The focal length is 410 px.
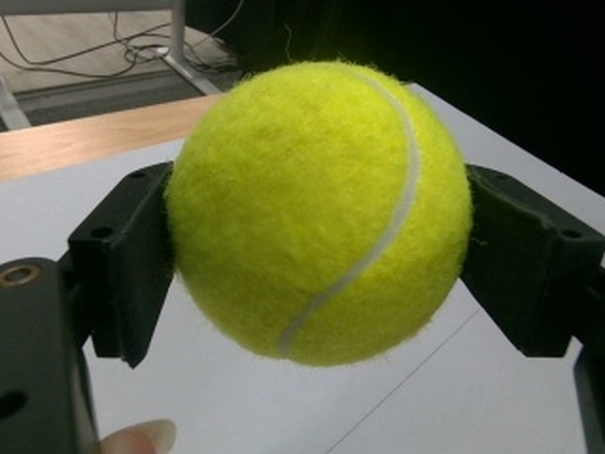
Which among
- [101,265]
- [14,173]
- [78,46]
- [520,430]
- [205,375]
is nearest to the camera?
[101,265]

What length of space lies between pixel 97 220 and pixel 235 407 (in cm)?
18.5

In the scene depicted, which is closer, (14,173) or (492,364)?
(492,364)

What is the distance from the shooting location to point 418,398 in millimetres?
266

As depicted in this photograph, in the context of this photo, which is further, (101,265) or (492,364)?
(492,364)

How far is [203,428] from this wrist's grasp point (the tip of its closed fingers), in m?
0.167

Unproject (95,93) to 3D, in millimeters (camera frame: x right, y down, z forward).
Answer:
(-897, -577, 1736)

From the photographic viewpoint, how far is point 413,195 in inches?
3.09

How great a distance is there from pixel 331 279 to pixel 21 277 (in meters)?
0.057

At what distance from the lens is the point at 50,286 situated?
6.8 cm

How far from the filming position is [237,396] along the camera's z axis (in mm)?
236

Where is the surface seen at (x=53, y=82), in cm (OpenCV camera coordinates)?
(-107.1, -62.3, 171.7)

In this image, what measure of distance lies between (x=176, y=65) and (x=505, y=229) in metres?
2.200

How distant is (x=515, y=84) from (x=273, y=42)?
3.800 ft

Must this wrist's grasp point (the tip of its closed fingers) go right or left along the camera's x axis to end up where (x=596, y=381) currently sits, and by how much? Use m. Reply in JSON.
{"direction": "right", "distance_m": 0.050}

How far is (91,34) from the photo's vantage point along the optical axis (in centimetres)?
213.2

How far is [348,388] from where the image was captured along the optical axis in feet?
0.846

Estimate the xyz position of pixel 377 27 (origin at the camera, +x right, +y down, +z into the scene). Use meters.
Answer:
(0.264, -0.709, 1.464)

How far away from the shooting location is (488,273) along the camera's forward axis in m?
0.094

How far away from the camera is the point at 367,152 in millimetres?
78

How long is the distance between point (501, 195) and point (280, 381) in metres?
0.197

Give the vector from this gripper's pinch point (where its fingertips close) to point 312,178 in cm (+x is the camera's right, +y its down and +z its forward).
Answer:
(0.1, -0.4, -3.1)

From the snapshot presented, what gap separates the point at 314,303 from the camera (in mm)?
78

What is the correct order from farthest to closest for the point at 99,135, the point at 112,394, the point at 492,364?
the point at 99,135 > the point at 492,364 > the point at 112,394

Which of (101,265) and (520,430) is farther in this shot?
(520,430)

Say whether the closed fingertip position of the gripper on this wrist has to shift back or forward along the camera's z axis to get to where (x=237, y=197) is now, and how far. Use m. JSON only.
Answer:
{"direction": "back", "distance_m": 0.027}

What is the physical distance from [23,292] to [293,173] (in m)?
0.051
